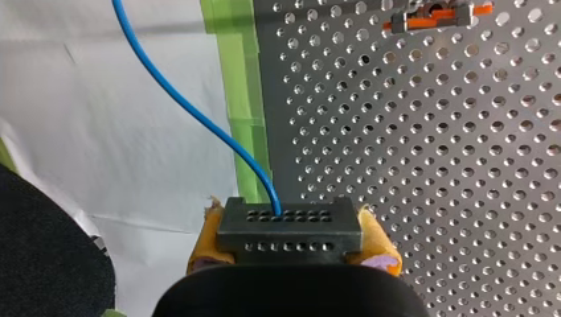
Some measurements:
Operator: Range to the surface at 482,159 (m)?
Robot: 0.34
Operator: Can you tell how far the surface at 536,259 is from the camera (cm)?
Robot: 35
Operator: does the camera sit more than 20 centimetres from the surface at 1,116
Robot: Yes.
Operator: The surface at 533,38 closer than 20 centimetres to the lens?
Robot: No.
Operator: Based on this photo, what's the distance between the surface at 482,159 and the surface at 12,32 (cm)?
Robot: 53
